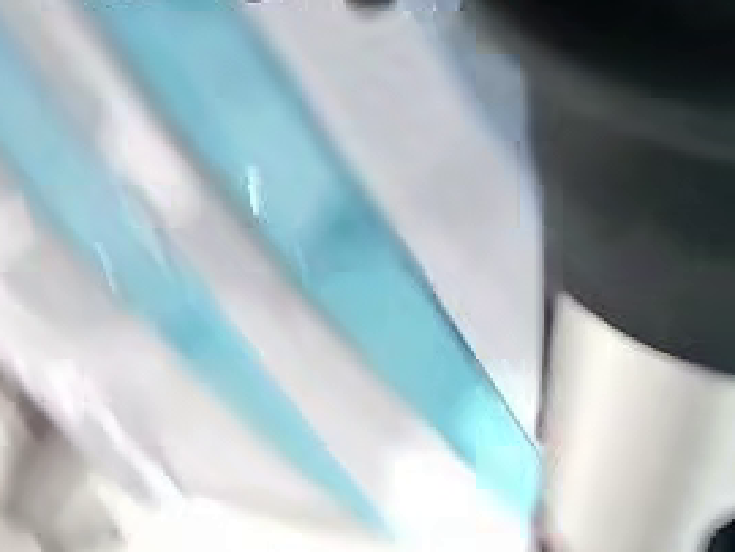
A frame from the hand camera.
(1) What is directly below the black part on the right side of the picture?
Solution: a smooth, cream-coloured part
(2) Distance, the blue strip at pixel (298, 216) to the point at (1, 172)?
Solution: ~16.1 centimetres
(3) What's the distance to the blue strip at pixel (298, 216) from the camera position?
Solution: ~25.3 centimetres
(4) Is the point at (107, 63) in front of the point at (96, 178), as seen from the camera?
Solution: Yes
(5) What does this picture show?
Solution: A blurry close-up of a pale surface with light blue stripes, beside a black and cream-coloured object on the right.
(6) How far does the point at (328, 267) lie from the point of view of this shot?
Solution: ~26.4 centimetres
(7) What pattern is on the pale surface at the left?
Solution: light blue diagonal stripes
